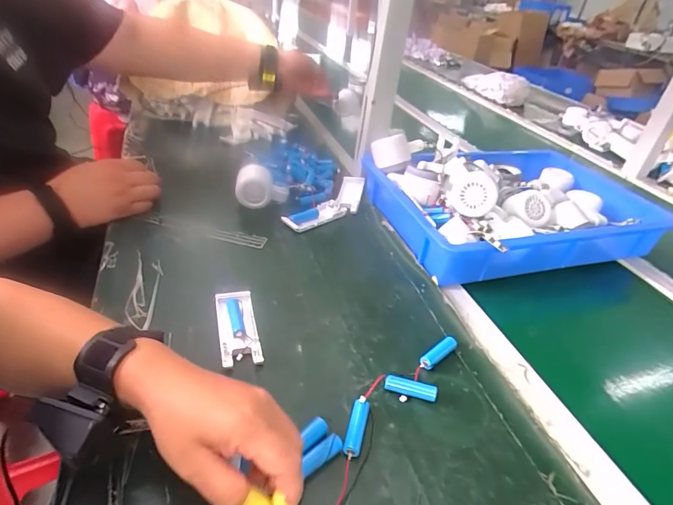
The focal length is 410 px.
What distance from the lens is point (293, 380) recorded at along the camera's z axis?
1.320ft

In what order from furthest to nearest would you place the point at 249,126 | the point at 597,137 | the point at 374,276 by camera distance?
the point at 597,137
the point at 249,126
the point at 374,276

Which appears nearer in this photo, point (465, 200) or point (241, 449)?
point (241, 449)

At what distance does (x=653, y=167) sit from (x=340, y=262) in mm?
824

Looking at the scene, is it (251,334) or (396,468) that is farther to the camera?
(251,334)

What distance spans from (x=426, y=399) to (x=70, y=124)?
195.7cm

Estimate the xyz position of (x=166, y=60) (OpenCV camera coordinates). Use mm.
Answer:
(-350, -395, 841)

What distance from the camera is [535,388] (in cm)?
42.4

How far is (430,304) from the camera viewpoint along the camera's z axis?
1.664ft

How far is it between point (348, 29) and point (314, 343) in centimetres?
222.9

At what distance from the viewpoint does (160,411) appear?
0.889 feet

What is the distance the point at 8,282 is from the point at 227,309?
0.194 m

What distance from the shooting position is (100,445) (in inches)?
10.85

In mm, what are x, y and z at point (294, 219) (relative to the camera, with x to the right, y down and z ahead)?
(-64, -51, 619)

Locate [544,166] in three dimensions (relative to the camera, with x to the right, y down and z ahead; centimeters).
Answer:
(39.8, -16.4, 78.0)

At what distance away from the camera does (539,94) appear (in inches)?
56.32

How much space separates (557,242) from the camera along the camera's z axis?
532mm

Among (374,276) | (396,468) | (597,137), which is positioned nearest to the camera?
(396,468)

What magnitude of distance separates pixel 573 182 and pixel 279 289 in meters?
0.570

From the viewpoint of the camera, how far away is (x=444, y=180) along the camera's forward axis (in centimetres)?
59.2

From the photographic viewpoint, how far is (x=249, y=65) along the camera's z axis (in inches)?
33.37

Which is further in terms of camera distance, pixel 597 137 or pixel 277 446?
pixel 597 137

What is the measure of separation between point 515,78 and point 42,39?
128.5cm
